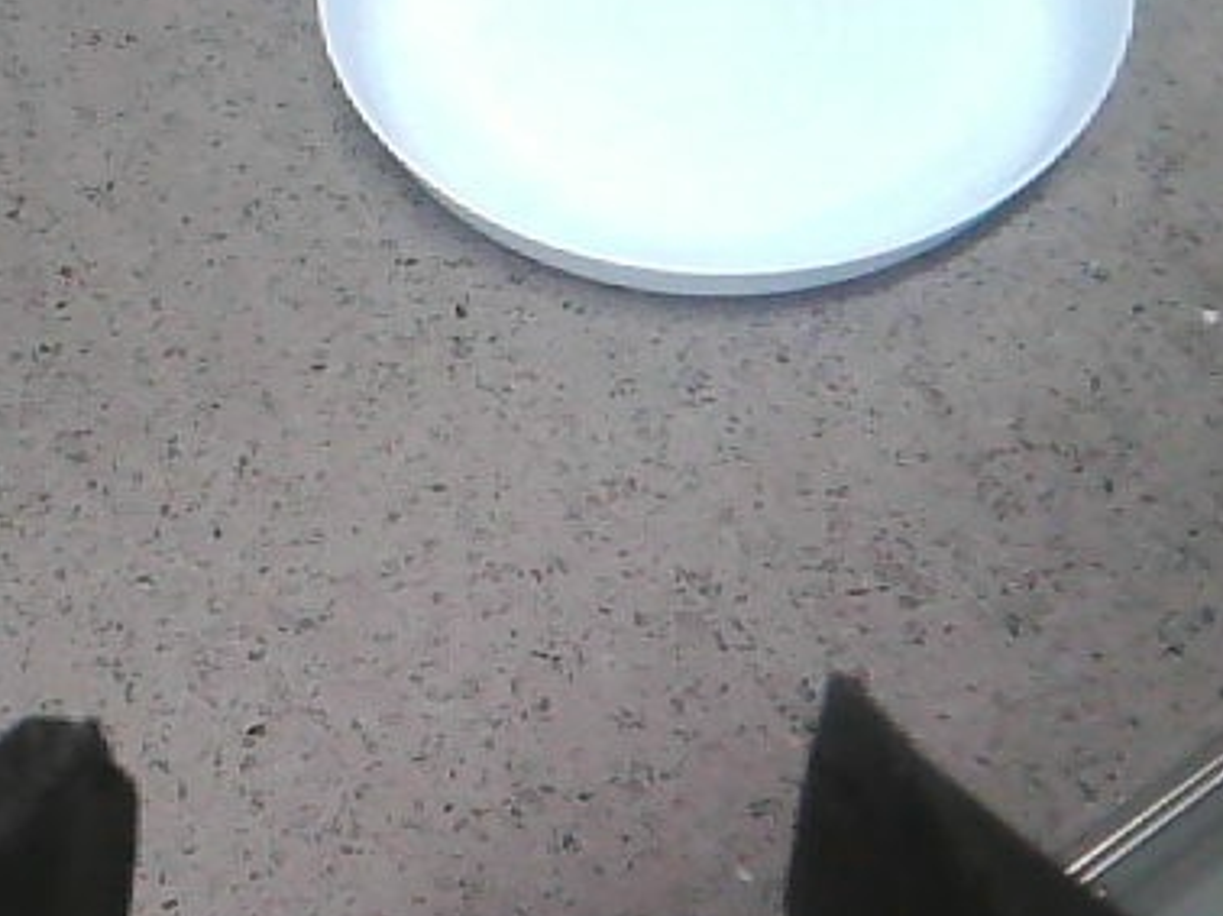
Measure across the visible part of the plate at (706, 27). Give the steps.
Actual span ≈ 17.7 cm
Edge pixels: (325, 30), (1127, 30)
Apparent span = 1127 - 325 = 802 px
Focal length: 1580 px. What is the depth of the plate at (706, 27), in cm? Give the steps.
Distance from the camera = focal length × actual span / apparent span = 1580 × 17.7 / 802 = 34.9 cm
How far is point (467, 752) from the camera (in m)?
0.29
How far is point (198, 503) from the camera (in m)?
0.32
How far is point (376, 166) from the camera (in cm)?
36.4
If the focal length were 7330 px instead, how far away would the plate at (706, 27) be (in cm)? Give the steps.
Distance from the camera = focal length × actual span / apparent span = 7330 × 17.7 / 802 = 161.8 cm
